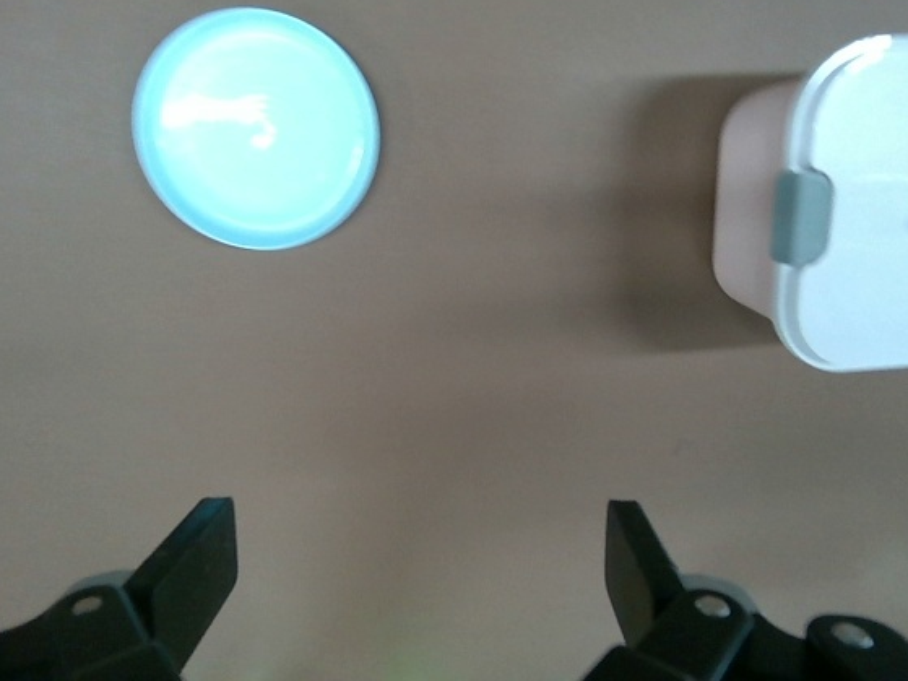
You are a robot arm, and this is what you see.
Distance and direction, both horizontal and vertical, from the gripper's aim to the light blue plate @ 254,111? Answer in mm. left: 156 mm, up: 182 mm
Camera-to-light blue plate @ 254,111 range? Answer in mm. approximately 506 mm
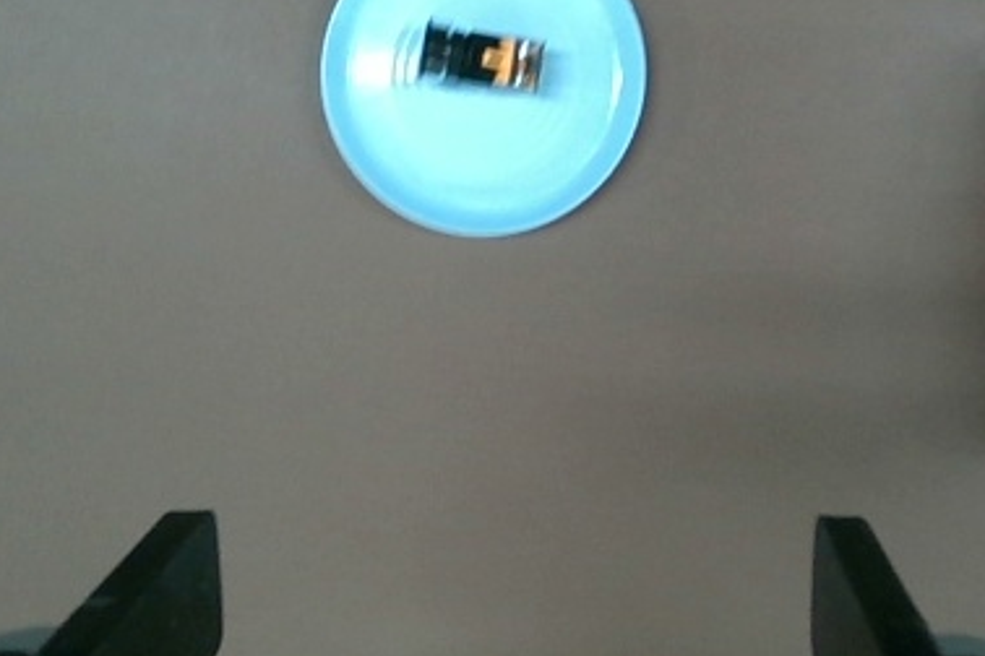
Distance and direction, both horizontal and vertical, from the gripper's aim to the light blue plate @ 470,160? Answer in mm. left: 54 mm, up: 42 mm
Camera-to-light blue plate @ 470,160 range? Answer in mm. approximately 596 mm
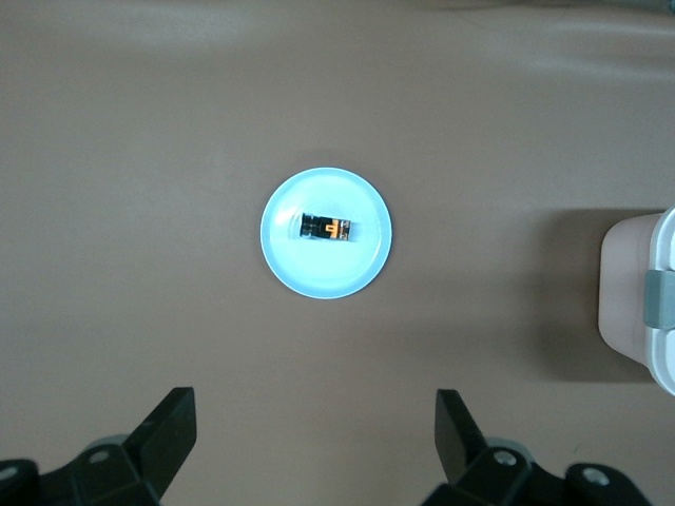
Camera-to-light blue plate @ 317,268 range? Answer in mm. approximately 595 mm
